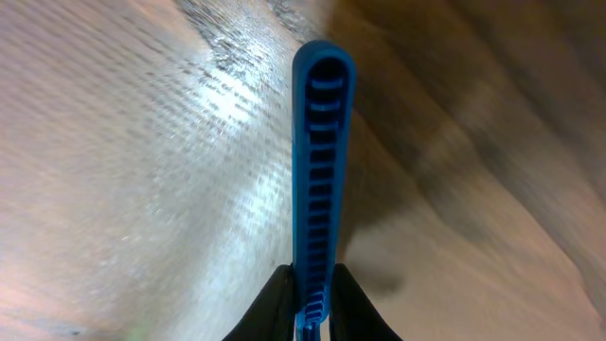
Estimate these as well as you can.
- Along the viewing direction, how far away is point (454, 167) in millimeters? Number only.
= 84
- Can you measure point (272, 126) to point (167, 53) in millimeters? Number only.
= 32
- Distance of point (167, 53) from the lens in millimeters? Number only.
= 77
